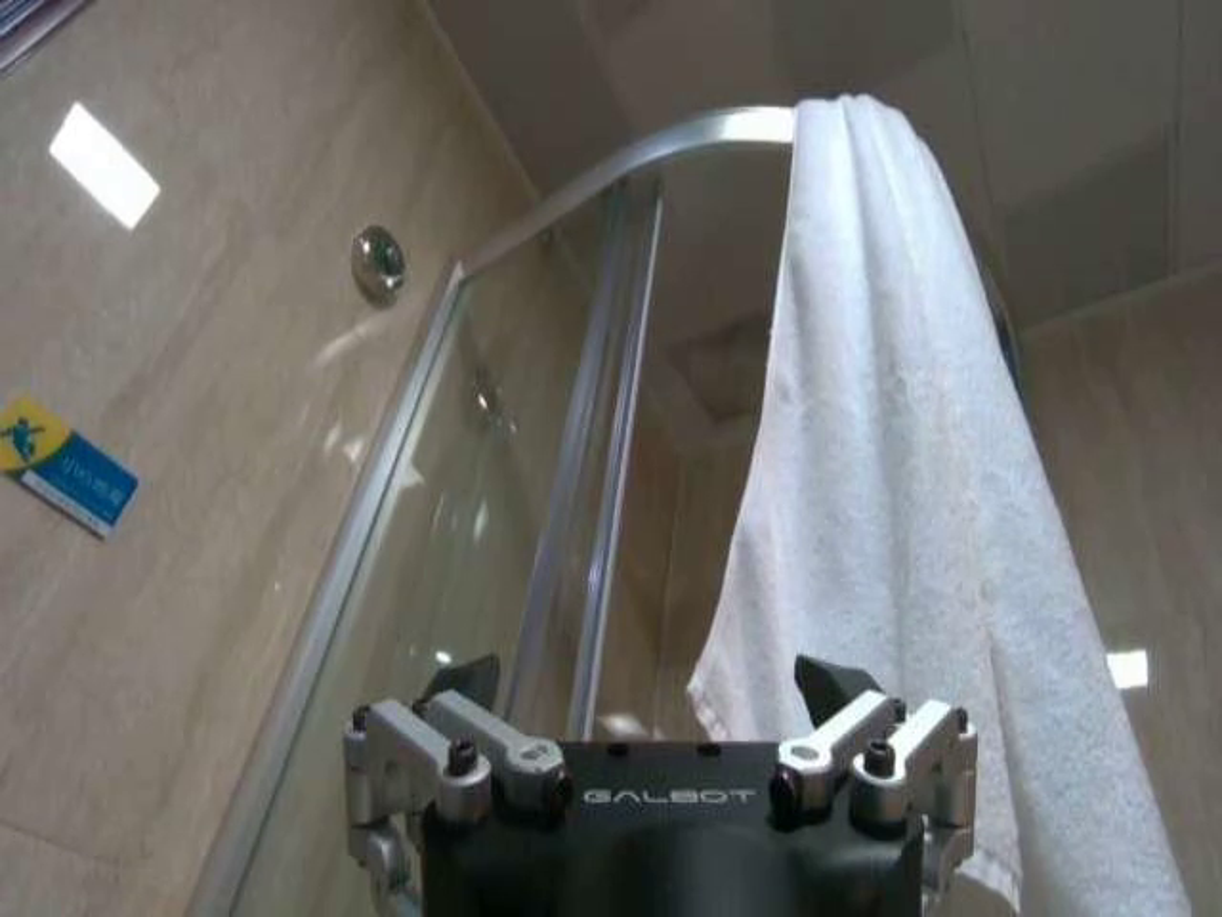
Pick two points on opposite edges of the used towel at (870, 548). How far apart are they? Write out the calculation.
True size ≈ 26.2 cm
Edges: (720, 599), (1049, 489)
Apparent size = √((1049 − 720)² + (599 − 489)²) = 347 px
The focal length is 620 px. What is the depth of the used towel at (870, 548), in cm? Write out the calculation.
Depth = focal length × true size ÷ apparent size = 620 × 26.2 ÷ 347 = 46.8 cm
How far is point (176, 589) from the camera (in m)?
0.732
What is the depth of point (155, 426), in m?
0.745
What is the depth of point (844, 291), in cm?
68.9
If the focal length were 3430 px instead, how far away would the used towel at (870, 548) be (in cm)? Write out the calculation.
Depth = focal length × true size ÷ apparent size = 3430 × 26.2 ÷ 347 = 259.0 cm
